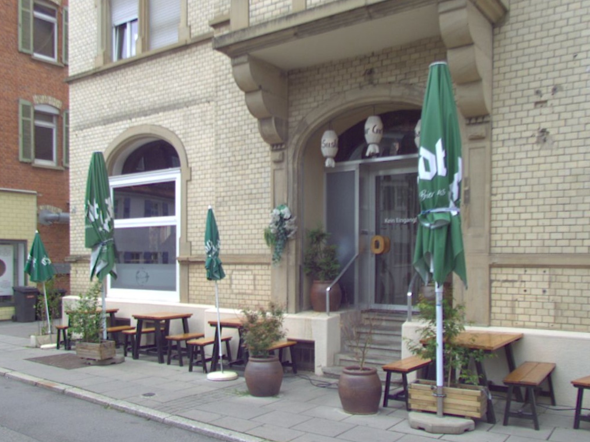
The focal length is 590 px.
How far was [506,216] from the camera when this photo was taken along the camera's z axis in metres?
7.17

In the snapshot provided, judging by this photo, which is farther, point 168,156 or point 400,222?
point 168,156

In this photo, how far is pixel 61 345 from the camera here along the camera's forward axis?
1086 cm

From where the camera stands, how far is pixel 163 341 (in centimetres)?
1096

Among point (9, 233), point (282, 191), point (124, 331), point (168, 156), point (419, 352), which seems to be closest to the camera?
point (419, 352)

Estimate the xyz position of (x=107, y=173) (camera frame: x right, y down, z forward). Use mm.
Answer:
(-3128, -778, 9589)

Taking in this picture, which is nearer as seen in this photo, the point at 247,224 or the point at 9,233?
the point at 247,224

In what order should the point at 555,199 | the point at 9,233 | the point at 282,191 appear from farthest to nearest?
the point at 9,233 → the point at 282,191 → the point at 555,199

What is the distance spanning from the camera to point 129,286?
11.5m

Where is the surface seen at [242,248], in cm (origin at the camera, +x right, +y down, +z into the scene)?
(-86, 42, 927)

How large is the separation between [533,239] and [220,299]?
4.76 metres

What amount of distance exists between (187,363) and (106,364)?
1.31 metres

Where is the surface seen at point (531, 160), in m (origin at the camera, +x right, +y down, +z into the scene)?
(2.67, -0.66, 7.08)

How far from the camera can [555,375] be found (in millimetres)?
6743

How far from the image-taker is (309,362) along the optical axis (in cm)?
864

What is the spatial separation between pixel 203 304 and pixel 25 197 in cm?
1010

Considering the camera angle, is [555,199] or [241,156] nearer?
[555,199]

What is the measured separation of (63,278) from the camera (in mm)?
12179

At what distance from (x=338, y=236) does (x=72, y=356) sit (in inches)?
210

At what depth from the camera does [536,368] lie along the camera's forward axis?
22.3 ft

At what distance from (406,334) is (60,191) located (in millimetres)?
14374

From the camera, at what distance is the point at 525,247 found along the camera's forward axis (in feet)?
23.2

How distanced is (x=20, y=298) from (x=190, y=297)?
890cm
